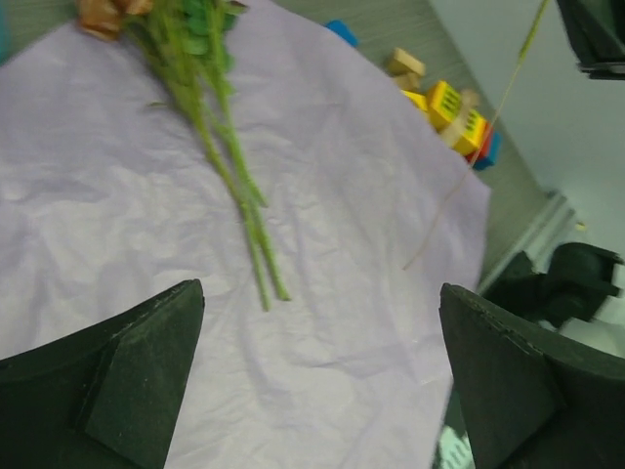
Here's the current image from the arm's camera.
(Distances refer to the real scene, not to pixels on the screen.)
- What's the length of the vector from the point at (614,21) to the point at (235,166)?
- 33.3 centimetres.
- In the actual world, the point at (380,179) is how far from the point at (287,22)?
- 23.0 centimetres.
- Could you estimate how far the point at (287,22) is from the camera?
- 53.2 centimetres.
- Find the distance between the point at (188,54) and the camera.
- 42.0 centimetres.
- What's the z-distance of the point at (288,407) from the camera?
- 39.3 centimetres.
